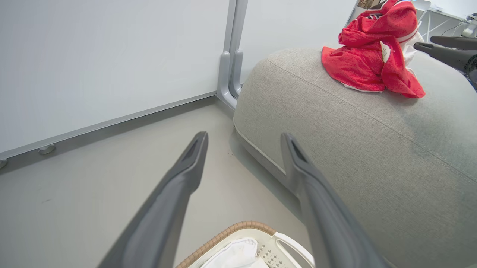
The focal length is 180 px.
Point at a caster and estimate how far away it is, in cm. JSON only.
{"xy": [47, 149], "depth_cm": 43.8}
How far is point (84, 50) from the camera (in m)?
0.359
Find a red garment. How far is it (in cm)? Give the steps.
Pixel: (355, 65)
Edge pixels: (321, 57), (401, 49)
Span in pixels = √((401 - 321)² + (57 - 49)²) = 80 px
Real span ≈ 14.0 cm
Depth = focal length · real span / span in pixels = 180 · 14.0 / 80 = 31.5 cm
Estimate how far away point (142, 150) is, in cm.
50.6
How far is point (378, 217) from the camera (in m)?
0.302
